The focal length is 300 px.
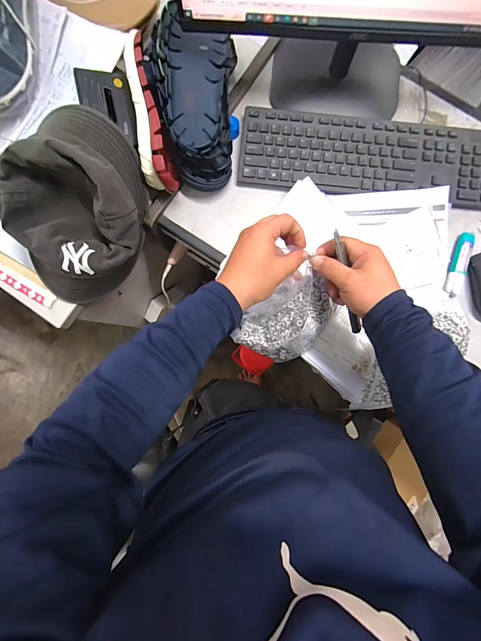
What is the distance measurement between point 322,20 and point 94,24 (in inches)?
14.48

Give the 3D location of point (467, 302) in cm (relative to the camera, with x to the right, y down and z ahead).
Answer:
(36.4, -3.0, 48.4)

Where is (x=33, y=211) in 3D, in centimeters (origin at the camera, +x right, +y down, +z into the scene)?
(-30.0, -15.9, 43.9)

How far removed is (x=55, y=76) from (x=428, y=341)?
2.211 ft

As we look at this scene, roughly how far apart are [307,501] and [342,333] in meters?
0.296

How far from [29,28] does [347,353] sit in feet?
2.310

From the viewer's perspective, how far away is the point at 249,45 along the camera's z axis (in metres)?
0.515

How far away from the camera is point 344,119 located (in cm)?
48.8

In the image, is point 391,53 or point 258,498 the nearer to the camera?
point 258,498

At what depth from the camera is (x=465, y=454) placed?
0.241 metres

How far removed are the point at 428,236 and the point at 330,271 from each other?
0.226 m

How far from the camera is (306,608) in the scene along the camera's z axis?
0.517 feet

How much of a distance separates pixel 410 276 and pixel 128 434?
17.94 inches

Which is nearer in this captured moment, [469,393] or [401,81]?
[469,393]

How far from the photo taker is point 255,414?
398 mm

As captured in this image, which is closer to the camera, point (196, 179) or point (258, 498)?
point (258, 498)

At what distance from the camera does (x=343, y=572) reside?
0.195m

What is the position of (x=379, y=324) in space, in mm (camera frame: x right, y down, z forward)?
(152, 5, 329)

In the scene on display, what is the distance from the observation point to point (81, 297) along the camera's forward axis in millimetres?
491

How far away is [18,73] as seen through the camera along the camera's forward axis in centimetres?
45.3

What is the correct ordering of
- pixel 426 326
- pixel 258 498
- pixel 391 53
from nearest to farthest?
pixel 258 498, pixel 426 326, pixel 391 53

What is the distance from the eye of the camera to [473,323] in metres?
0.487

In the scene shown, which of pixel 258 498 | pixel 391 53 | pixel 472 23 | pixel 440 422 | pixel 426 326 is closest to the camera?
pixel 258 498
